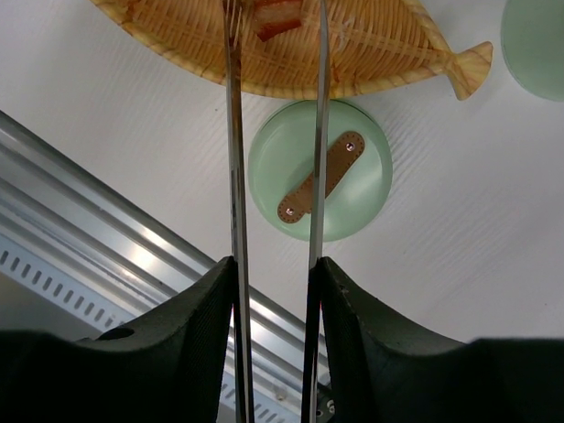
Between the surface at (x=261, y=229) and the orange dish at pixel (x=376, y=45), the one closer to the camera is the orange dish at pixel (x=376, y=45).
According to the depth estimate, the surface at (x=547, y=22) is 21 cm from the camera.
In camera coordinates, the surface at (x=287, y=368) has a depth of 36 cm.
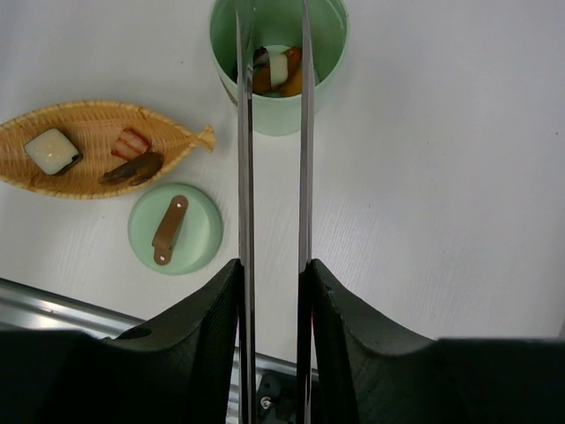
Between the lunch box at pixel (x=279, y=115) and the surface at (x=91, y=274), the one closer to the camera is the lunch box at pixel (x=279, y=115).
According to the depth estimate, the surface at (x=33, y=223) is 41 cm from the camera.
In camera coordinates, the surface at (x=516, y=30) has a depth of 41 cm.
